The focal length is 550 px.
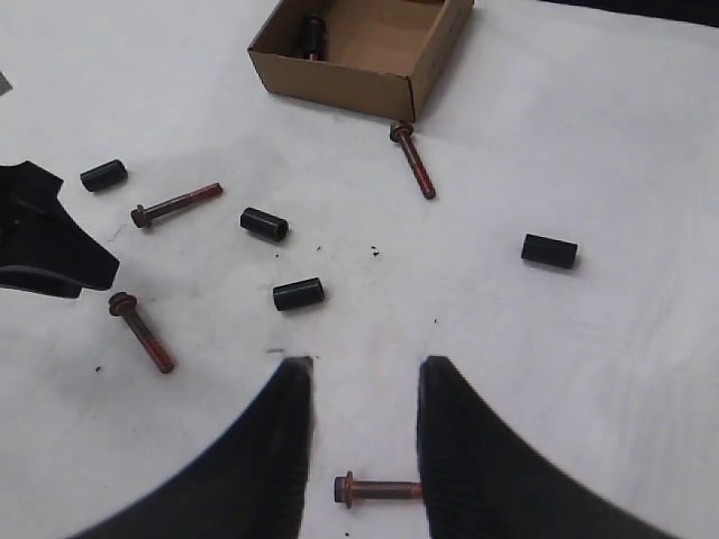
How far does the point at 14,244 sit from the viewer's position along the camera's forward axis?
29.7 centimetres

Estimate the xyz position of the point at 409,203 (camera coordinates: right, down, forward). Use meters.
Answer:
(0.036, -0.033, 0.430)

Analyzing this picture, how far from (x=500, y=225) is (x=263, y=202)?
190mm

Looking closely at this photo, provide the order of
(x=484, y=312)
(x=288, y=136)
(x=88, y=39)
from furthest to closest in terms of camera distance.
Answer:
(x=88, y=39), (x=288, y=136), (x=484, y=312)

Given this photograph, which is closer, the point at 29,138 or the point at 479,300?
the point at 479,300

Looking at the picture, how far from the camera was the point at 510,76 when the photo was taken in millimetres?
474

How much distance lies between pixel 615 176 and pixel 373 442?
10.21 inches

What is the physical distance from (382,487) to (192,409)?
14.0 centimetres

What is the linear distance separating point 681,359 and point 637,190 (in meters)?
0.126

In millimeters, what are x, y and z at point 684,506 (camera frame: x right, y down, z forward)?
(177, 144, 306)

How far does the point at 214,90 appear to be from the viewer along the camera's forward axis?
0.527 m

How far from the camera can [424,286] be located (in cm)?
39.5

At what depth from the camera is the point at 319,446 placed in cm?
35.3

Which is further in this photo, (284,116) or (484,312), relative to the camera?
(284,116)

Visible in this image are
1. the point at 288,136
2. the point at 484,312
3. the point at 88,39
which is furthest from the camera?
the point at 88,39

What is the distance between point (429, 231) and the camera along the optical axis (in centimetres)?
41.5

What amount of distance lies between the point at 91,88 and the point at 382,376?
0.420 m

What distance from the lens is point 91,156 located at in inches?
20.07

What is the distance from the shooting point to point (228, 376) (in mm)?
386

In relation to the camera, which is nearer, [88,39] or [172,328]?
[172,328]

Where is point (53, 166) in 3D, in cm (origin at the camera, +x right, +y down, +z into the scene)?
(-28.5, -7.3, 51.2)

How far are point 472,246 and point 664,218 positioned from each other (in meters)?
0.133

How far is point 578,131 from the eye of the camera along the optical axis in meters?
0.436
